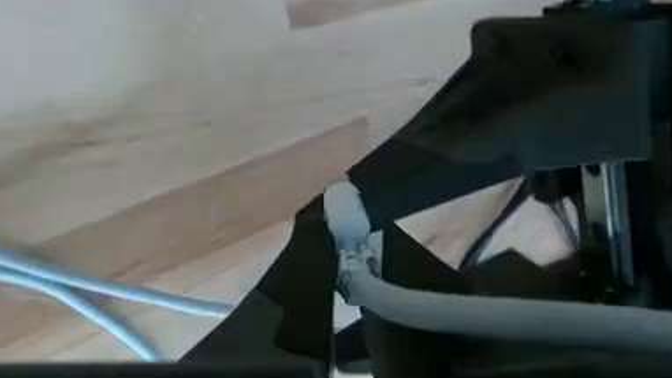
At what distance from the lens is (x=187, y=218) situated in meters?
0.208

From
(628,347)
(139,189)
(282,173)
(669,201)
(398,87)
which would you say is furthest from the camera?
(398,87)

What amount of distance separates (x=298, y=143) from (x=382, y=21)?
69mm

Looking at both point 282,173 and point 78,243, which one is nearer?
point 78,243

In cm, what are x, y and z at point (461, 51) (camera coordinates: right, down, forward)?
(6.3, -7.0, 29.1)

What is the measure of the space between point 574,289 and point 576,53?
6.5 centimetres

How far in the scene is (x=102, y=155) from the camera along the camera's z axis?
182mm

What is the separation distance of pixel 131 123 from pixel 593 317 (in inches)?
6.17

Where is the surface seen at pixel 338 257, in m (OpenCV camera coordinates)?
(0.000, 0.010, 0.089)

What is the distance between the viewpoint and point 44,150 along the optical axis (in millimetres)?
169

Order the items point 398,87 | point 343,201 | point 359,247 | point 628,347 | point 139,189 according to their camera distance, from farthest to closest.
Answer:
point 398,87 > point 139,189 > point 343,201 > point 359,247 > point 628,347

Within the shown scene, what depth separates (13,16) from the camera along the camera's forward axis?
0.510 feet

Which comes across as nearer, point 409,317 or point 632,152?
point 409,317

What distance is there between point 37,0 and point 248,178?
97mm

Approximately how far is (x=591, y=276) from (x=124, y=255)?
0.146 m

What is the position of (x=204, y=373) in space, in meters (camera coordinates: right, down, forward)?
(-0.008, 0.011, 0.035)

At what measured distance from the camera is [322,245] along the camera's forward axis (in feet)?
0.299

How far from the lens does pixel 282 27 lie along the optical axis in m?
0.217

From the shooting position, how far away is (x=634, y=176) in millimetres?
150

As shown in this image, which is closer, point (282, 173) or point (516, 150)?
point (516, 150)

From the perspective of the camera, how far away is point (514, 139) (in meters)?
0.128

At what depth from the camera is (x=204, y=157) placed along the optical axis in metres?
0.207

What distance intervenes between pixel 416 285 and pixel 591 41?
3.13 inches
